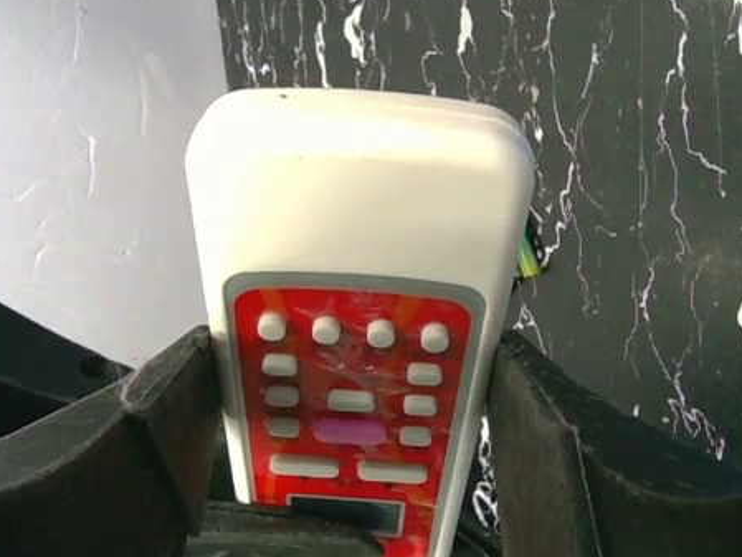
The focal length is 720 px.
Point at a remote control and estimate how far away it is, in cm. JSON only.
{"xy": [359, 187], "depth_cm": 10.8}
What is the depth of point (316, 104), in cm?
10.6
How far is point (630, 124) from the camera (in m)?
0.347
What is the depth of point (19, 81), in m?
0.656
